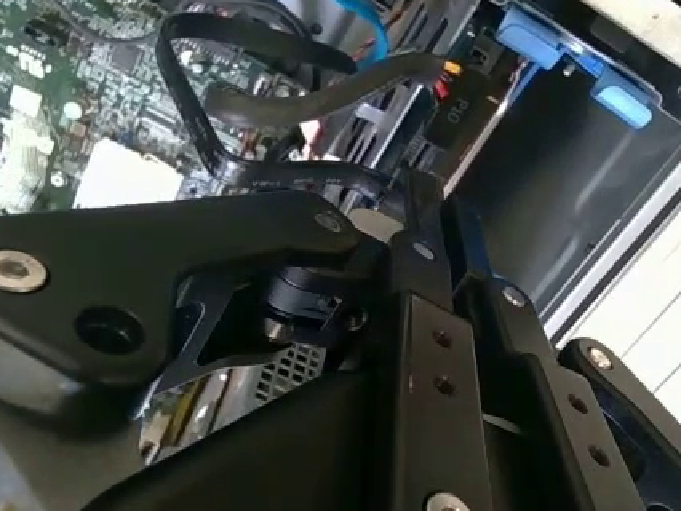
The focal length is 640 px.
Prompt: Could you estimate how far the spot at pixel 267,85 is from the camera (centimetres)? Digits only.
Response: 30.9

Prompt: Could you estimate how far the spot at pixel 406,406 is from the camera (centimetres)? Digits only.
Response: 7.9

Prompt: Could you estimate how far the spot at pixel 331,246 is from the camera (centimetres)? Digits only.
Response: 11.2

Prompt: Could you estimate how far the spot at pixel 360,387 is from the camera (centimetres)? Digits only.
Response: 9.1

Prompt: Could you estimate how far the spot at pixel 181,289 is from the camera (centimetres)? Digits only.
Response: 8.9

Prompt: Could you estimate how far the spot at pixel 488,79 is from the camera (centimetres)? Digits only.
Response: 17.0

